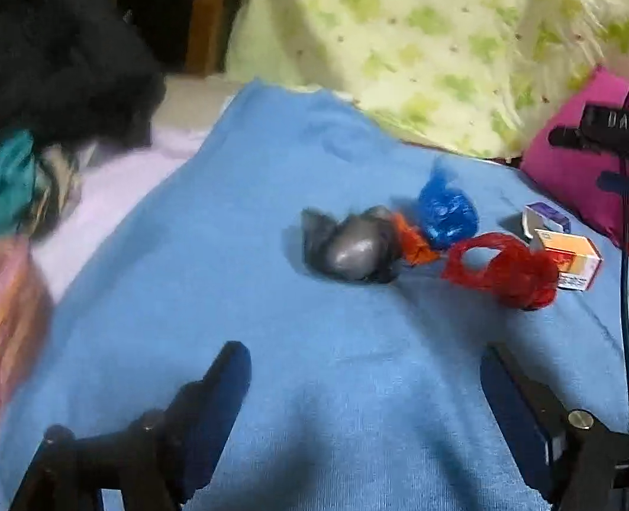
<question>How far is the surface at (406,507) located from the surface at (590,202)? A rough figure will do. Use a full sentence.</question>
<answer>distance from the surface at (406,507) to the surface at (590,202) is roughly 63 centimetres</answer>
<question>distance from camera to the surface at (406,507)? A rough figure will do. Use a full sentence.</question>
<answer>The distance between the lens and the surface at (406,507) is 17 centimetres.</answer>
<question>Is the surface at (420,328) located more distant from the camera compared to the surface at (590,202)?</question>
<answer>Nope</answer>
